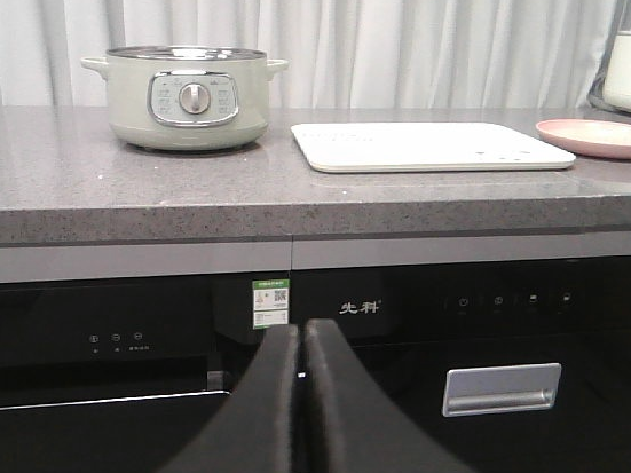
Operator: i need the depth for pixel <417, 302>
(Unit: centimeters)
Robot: Measured from the camera, pixel <417, 302> is 72.1cm away.
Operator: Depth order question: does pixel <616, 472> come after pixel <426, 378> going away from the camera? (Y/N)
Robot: Y
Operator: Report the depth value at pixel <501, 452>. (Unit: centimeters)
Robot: From where the picture was taken, pixel <501, 452> is about 84.0cm away.
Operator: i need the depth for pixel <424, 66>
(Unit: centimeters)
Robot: In this image, the depth of pixel <424, 66> is roughly 125.5cm.
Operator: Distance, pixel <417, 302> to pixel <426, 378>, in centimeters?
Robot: The estimated distance from pixel <426, 378> to pixel <417, 302> is 11.6cm.
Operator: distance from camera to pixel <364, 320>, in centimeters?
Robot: In camera coordinates, pixel <364, 320> has a depth of 71.7cm.
